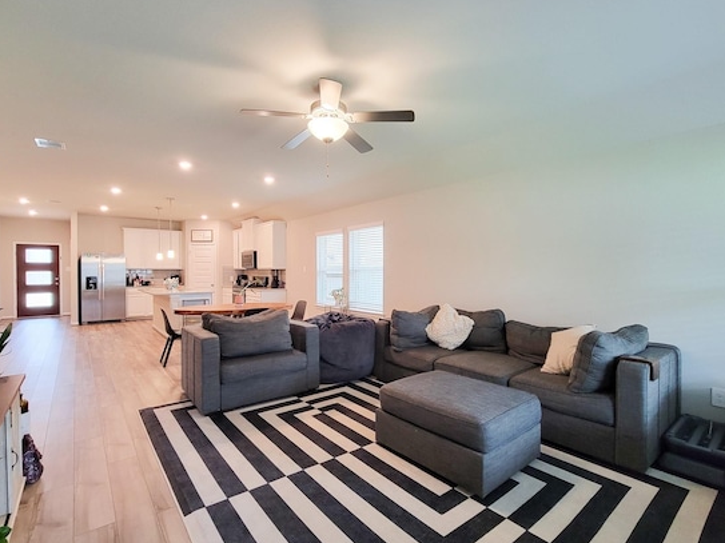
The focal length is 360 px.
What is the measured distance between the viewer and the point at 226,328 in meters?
3.29

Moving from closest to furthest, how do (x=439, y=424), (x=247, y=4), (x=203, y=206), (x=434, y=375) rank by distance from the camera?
(x=247, y=4) < (x=439, y=424) < (x=434, y=375) < (x=203, y=206)

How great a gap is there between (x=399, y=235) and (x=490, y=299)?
1.70m

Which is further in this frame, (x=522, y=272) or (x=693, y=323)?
(x=522, y=272)

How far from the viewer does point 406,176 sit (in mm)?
4680

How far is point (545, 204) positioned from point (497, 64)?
1.89m

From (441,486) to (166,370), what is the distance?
3.79 meters

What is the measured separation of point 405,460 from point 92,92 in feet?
11.4

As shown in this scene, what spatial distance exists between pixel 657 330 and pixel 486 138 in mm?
2233

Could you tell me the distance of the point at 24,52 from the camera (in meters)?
2.13

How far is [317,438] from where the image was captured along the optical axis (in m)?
2.72

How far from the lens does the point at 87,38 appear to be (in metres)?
2.01

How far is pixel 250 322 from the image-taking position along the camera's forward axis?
3.47 m

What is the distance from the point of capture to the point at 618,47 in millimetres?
2182

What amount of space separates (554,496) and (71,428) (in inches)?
141

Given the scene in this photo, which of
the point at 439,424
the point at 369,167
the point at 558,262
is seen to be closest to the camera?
the point at 439,424

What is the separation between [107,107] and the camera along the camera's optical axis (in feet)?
9.30

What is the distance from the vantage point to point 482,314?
394 cm

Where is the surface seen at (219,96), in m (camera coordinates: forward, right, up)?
(2.67, -1.06, 1.28)

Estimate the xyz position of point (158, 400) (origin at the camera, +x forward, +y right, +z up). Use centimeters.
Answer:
(342, -204, -130)

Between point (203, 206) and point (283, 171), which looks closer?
point (283, 171)

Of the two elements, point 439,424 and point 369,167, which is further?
point 369,167

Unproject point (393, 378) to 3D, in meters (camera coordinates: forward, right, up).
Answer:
(3.95, 0.33, -1.20)
